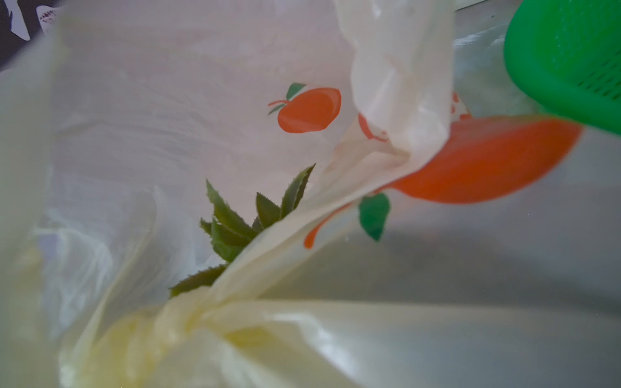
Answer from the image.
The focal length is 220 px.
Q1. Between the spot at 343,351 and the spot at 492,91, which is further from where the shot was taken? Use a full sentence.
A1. Between the spot at 343,351 and the spot at 492,91, the one that lies farther from the camera is the spot at 492,91.

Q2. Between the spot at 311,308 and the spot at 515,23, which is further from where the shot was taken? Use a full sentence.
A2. Between the spot at 311,308 and the spot at 515,23, the one that lies farther from the camera is the spot at 515,23.

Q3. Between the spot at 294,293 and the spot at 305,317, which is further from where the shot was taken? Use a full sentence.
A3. Between the spot at 294,293 and the spot at 305,317, the one that lies farther from the camera is the spot at 294,293.

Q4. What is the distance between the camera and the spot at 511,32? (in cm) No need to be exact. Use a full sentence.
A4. Measured from the camera, the spot at 511,32 is 17 centimeters away.

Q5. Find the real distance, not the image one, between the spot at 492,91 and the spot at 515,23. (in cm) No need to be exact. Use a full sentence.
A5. The real-world distance between the spot at 492,91 and the spot at 515,23 is approximately 9 centimeters.

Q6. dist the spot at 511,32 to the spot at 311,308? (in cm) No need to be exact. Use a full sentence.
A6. The vector from the spot at 511,32 to the spot at 311,308 has a length of 24 centimeters.

